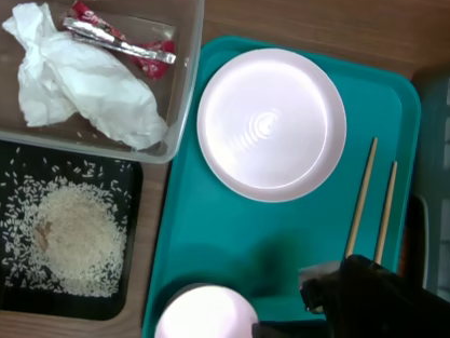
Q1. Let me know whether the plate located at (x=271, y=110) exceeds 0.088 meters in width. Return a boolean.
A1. true

